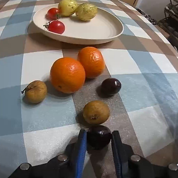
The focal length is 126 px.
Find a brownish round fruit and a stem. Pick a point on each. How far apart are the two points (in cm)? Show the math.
Brownish round fruit: pixel (96, 111), depth ≈ 14.7 cm
Stem: pixel (28, 89), depth ≈ 14.0 cm
Offset in the image plane ≈ 9.0 cm
Depth offset = 14.7 - 14.0 = 0.7 cm
Straight-line distance = sqrt(offset in the image plane^2 + depth offset^2) = sqrt(9.0^2 + 0.7^2) = 9.0 cm
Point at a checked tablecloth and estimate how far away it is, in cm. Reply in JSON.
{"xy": [0, 104], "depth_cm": 14.0}
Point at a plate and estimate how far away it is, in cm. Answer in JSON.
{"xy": [102, 31], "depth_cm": 28.9}
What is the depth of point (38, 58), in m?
0.198
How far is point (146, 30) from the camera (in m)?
0.404
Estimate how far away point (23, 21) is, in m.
0.249
